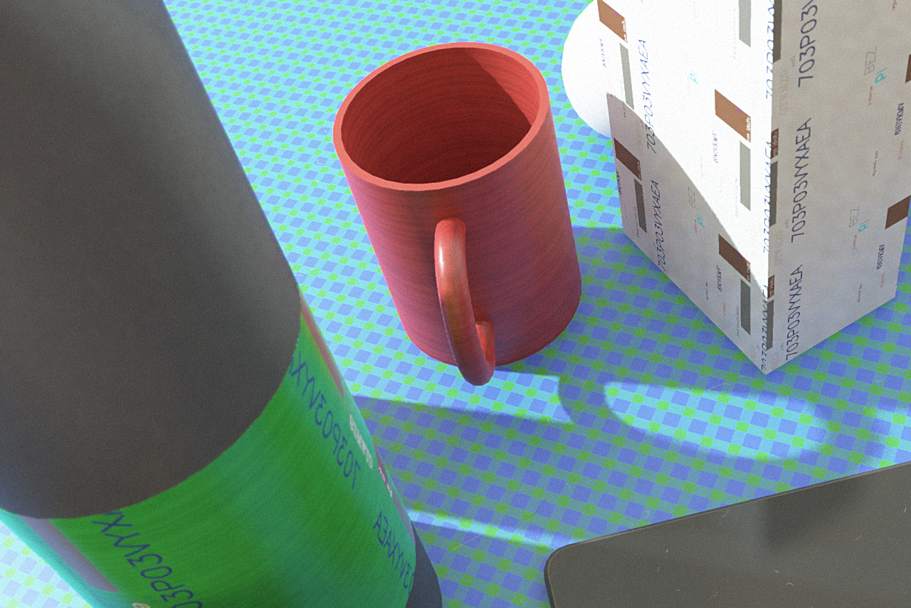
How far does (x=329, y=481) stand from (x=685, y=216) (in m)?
0.183

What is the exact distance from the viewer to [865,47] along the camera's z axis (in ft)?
1.005

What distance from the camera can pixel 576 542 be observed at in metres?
0.365

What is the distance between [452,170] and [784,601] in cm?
20.8

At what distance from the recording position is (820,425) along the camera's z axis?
38.2 cm

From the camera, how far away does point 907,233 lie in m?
0.427

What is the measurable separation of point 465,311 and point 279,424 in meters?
0.120

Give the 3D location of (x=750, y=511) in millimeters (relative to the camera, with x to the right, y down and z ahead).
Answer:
(96, 67, 358)

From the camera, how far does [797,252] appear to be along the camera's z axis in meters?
0.356

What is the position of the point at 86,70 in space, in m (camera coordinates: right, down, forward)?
(-0.059, -0.037, 0.177)

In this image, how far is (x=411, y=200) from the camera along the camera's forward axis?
35.9 centimetres

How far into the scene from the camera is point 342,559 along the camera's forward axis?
0.284 metres

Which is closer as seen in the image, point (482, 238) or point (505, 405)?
point (482, 238)

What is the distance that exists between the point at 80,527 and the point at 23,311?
6.6 cm

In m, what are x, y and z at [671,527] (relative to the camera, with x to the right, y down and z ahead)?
(0.071, 0.073, 0.360)

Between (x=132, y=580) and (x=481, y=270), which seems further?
(x=481, y=270)

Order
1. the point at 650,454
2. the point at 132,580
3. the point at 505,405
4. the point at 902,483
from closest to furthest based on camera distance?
the point at 132,580, the point at 902,483, the point at 650,454, the point at 505,405

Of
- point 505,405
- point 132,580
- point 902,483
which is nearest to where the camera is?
point 132,580

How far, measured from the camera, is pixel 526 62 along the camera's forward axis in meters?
0.385

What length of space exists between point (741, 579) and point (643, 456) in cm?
5.9

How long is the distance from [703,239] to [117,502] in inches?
9.23

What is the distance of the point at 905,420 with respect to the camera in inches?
14.82

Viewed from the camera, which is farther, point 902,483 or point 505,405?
point 505,405
